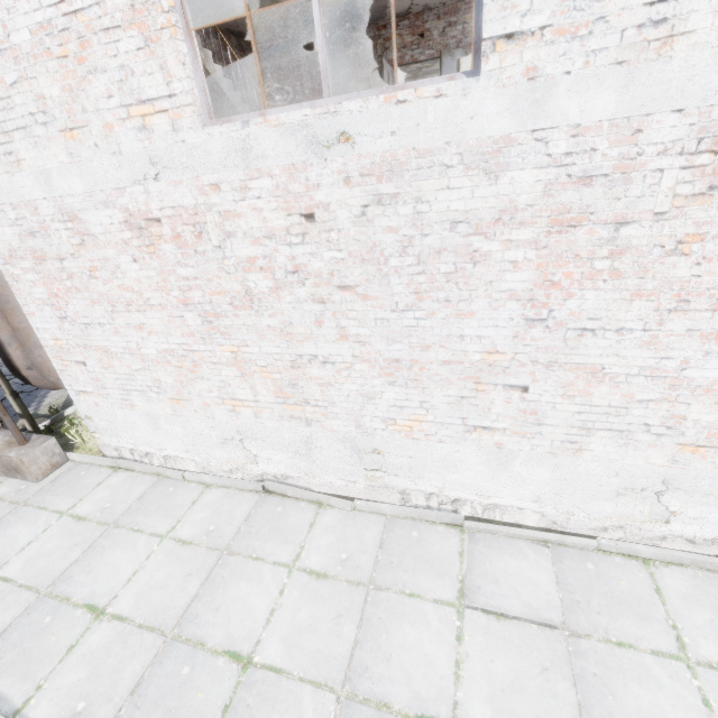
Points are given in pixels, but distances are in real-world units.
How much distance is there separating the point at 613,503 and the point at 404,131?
4.51 metres

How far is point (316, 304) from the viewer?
4.03 meters

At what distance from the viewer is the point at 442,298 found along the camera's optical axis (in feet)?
11.8

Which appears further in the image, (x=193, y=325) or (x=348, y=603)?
(x=193, y=325)

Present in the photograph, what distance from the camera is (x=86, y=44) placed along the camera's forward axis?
3.44 metres

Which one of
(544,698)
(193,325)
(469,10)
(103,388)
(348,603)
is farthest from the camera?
(469,10)

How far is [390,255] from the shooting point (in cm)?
354

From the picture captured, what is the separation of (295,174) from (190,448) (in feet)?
15.2

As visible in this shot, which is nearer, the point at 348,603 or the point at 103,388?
the point at 348,603

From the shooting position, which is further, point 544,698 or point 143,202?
point 143,202

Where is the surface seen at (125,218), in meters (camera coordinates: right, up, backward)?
(-2.75, 1.66, -4.23)

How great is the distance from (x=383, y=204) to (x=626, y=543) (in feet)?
15.2

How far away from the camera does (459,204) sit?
3.17 meters

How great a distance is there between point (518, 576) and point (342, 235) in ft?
13.8

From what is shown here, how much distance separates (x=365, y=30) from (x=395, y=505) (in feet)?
39.8

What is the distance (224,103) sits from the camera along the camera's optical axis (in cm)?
607

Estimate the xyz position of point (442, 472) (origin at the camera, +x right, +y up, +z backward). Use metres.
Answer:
(1.08, -1.47, -4.64)

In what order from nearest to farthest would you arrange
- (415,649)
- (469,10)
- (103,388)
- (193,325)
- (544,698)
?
(544,698)
(415,649)
(193,325)
(103,388)
(469,10)

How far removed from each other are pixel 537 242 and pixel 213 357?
404cm

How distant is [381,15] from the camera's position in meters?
9.33

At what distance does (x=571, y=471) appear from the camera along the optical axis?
4.09 metres

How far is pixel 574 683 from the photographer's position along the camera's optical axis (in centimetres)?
321

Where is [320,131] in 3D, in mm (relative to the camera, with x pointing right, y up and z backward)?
(-347, 2036, -3217)
